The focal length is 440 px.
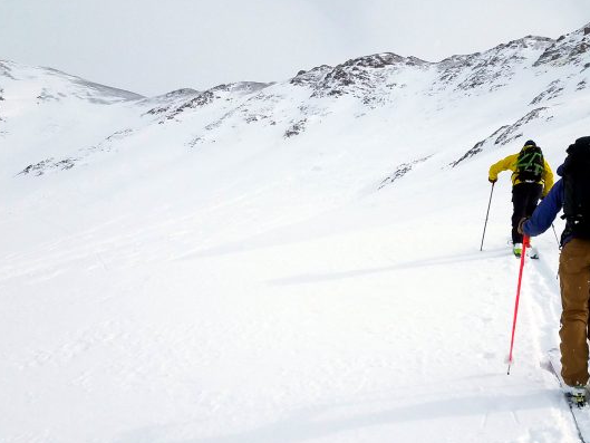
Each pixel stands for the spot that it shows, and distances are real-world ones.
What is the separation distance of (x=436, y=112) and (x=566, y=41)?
17.3 meters

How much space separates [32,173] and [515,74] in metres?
46.8

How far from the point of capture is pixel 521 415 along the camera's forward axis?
3261 millimetres

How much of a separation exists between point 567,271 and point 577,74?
1550 inches

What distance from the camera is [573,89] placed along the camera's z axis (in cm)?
3145

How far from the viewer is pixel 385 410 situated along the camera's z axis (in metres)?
3.51

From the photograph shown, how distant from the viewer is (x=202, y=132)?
42136 mm

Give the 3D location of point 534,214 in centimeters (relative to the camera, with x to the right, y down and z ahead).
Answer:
(218, -6, 398)

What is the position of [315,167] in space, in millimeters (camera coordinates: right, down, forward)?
(1311, -3481, 28451)

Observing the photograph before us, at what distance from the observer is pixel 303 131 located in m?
38.3

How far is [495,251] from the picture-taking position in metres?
8.16

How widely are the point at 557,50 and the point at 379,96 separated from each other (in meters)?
17.0

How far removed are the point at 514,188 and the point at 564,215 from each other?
5.09 metres

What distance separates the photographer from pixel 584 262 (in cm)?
357

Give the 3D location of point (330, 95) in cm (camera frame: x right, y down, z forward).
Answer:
(384, -1352, 4702)

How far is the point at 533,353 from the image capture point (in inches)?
168

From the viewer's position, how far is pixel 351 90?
1871 inches
